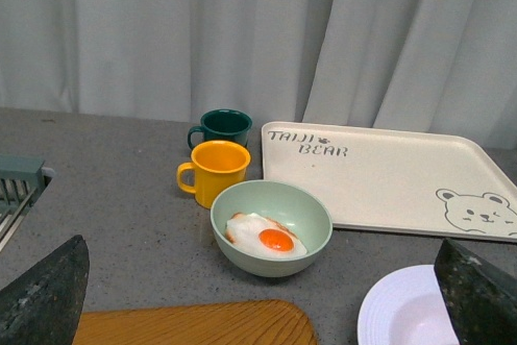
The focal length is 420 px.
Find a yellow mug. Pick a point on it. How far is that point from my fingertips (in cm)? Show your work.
Where the fingertips would meet: at (262, 250), depth ≈ 10.2 cm
Yellow mug: at (219, 163), depth ≈ 57.5 cm
Ahead = object depth - fingertip depth = 57.5 - 10.2 = 47.3 cm
Right of the fingertips ≈ -1.2 cm
Down from the fingertips ≈ -3.5 cm
Total distance = sqrt(ahead^2 + right^2 + down^2) = sqrt(47.3^2 + (-1.2)^2 + (-3.5)^2) = 47.4 cm
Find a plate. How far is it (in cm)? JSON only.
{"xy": [407, 340], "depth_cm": 39.3}
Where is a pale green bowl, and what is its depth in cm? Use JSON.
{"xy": [285, 202], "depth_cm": 51.5}
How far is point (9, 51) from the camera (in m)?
0.713
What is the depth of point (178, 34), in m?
0.679
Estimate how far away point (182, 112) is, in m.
0.760
